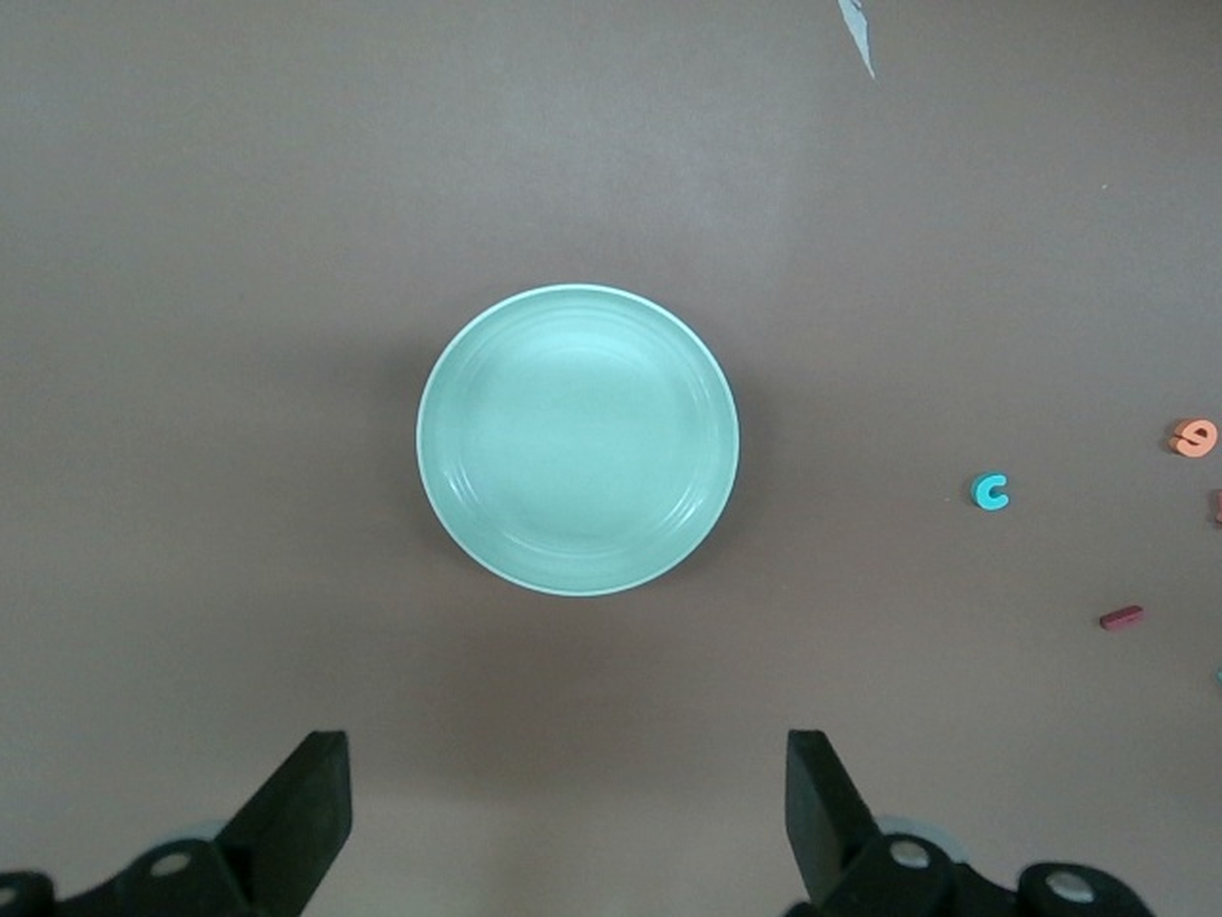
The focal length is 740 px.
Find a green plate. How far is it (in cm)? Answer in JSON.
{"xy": [579, 421], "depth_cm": 47.0}
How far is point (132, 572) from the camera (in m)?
0.491
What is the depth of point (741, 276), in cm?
45.3
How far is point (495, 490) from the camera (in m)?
0.477
